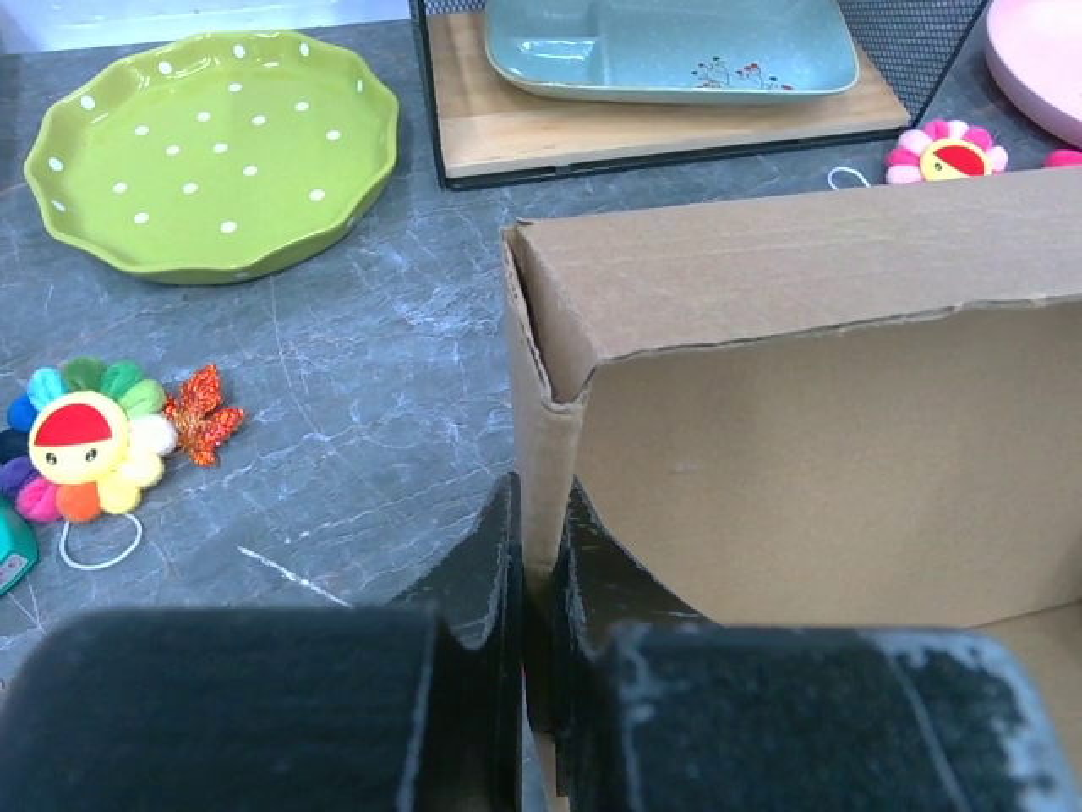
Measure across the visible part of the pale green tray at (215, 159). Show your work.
Physical size ~ 18.9 cm
Opposite edges: (41, 214), (396, 103)
Size in the image = sqrt((396 - 41)**2 + (214 - 103)**2) = 372 px
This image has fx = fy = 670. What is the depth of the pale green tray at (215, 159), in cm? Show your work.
Distance = focal length * physical size / size in the image = 670 * 18.9 / 372 = 34.0 cm
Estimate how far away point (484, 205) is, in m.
0.37
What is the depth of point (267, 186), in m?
0.36
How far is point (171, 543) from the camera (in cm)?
26.9
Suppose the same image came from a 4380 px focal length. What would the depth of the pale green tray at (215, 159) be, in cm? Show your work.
Distance = focal length * physical size / size in the image = 4380 * 18.9 / 372 = 222.5 cm
